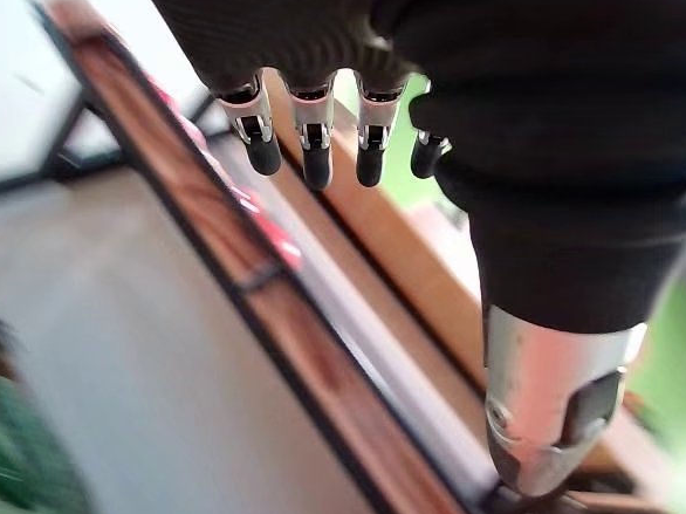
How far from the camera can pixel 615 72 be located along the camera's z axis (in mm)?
45

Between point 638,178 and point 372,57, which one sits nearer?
point 638,178

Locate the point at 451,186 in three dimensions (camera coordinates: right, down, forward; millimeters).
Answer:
(21, -14, 69)

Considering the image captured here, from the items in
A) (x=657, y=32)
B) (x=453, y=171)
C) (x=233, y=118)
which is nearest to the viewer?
(x=657, y=32)

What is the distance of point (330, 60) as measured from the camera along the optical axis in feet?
0.263

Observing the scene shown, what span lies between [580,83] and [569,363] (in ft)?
0.183

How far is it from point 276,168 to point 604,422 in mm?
173

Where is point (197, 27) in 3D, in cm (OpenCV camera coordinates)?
(-3.1, -4.8, 7.7)

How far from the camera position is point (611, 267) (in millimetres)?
60

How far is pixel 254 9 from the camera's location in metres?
0.069

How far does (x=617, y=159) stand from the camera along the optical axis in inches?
1.98

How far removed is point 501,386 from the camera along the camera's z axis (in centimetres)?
8.8

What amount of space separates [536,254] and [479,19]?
39mm

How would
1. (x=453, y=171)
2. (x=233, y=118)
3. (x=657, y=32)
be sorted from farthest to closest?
(x=233, y=118) → (x=453, y=171) → (x=657, y=32)

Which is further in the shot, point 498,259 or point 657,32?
point 498,259

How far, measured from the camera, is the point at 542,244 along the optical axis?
0.062m

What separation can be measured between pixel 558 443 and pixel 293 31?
11.4cm

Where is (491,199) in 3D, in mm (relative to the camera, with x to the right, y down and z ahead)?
(26, -10, 62)

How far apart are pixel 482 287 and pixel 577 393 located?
0.033 meters

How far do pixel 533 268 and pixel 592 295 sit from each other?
1.1 cm

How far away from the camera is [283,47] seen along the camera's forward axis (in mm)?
78

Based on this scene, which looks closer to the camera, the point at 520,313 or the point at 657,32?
the point at 657,32

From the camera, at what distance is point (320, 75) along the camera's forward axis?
3.57 inches
